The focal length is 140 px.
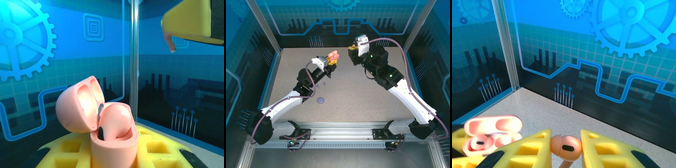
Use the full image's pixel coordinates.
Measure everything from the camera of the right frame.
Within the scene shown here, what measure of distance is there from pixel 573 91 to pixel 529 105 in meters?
0.27

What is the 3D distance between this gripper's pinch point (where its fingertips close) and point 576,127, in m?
0.59

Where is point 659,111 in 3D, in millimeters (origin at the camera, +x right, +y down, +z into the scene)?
(362, 99, 514)

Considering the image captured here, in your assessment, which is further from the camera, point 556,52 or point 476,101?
point 476,101

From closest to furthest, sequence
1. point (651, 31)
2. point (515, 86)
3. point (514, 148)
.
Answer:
1. point (514, 148)
2. point (651, 31)
3. point (515, 86)

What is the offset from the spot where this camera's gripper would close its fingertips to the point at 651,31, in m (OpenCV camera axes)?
(0.267, -0.201, 0.326)

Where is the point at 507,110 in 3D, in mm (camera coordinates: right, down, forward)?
(-305, 138, 731)

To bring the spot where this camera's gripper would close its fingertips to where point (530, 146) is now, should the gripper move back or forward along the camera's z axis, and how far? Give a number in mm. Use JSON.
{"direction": "back", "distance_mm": 22}

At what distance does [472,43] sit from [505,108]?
358mm

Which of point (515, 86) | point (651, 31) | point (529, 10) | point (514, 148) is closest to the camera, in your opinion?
point (514, 148)

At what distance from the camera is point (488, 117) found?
0.15m

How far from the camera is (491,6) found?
2.155 feet

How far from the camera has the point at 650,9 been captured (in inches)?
15.64

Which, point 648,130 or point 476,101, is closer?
point 648,130

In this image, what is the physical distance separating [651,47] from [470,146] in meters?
0.52

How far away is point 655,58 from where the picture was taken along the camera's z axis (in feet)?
1.46

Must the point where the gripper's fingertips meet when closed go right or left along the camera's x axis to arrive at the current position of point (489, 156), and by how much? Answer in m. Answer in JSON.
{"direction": "left", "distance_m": 0.035}

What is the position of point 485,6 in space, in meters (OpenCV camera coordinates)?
(-0.370, -0.372, 0.635)

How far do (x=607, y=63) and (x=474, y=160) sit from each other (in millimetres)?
506

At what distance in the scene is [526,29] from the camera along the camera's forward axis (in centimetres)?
68.4

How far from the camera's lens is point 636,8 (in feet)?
1.35

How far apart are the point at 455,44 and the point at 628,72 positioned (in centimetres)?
72.7

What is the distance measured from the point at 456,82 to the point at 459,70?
0.06 m

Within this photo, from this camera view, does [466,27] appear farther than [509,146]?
Yes

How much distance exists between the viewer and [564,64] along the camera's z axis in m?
0.65

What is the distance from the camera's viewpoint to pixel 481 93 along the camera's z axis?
0.76 meters

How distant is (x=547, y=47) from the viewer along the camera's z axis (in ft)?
2.17
